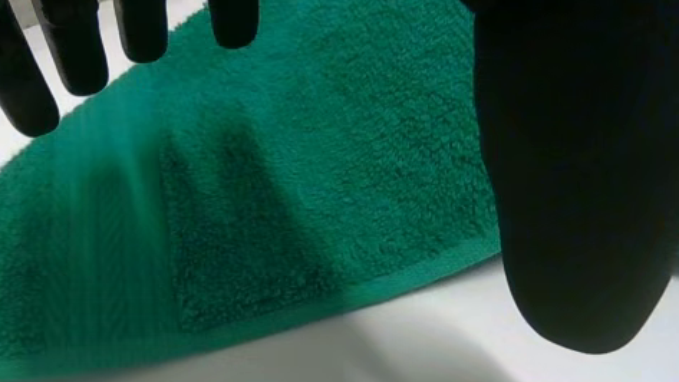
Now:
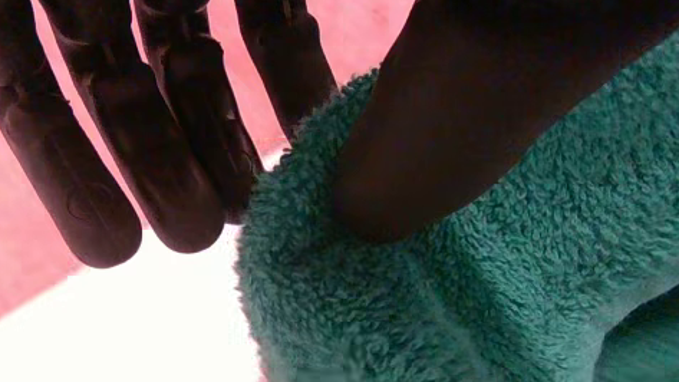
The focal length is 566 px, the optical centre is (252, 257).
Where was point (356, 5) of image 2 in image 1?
out of view
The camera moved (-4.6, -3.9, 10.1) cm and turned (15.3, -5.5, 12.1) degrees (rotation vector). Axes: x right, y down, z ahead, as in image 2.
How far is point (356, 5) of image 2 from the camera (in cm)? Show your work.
In image 1: out of view, so can't triangulate
Depth ≈ 65.3 cm
